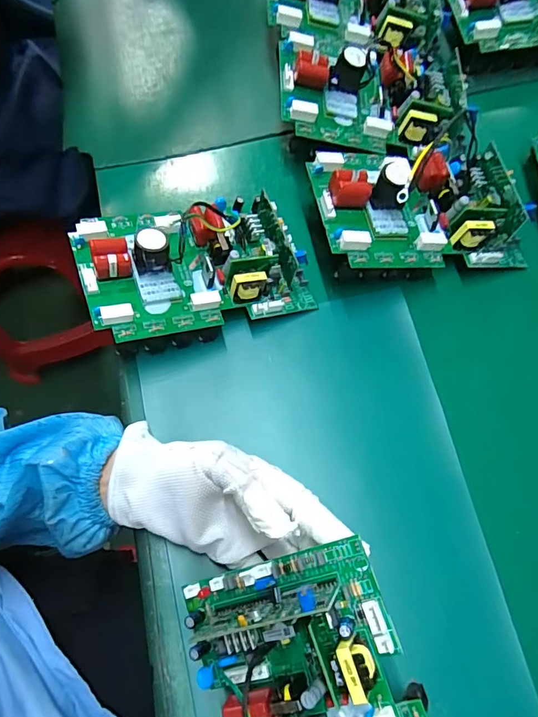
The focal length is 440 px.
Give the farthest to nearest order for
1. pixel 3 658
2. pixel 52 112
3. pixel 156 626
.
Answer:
pixel 52 112 → pixel 3 658 → pixel 156 626

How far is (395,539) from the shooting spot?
13.25 inches

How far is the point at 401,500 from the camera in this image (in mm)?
343

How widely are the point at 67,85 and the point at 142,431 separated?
43.9 cm

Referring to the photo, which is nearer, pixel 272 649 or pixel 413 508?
pixel 272 649

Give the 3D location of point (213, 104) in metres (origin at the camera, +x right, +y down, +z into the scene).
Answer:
(-0.059, -0.255, 0.502)

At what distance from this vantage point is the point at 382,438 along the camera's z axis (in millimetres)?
359

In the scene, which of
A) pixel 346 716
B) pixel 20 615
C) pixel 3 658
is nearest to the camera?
pixel 346 716

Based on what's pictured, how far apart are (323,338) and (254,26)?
1.198 feet

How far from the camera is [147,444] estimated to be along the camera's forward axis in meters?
0.284

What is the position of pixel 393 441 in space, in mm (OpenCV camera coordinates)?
(100, 71, 356)

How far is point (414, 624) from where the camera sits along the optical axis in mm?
314

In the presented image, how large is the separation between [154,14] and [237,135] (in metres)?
0.194

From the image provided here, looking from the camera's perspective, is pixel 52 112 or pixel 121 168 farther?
pixel 52 112

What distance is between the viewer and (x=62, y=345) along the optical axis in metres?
1.019

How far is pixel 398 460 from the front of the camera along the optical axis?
35.0cm

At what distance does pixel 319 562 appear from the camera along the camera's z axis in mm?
230

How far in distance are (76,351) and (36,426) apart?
30.51 inches

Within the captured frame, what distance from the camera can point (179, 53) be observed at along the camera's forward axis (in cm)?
52.8

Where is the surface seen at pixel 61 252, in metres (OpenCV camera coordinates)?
(-0.378, -0.183, 0.821)

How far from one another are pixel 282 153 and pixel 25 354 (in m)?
0.807

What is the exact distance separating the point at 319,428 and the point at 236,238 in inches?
6.88

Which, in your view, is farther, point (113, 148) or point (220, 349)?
point (113, 148)
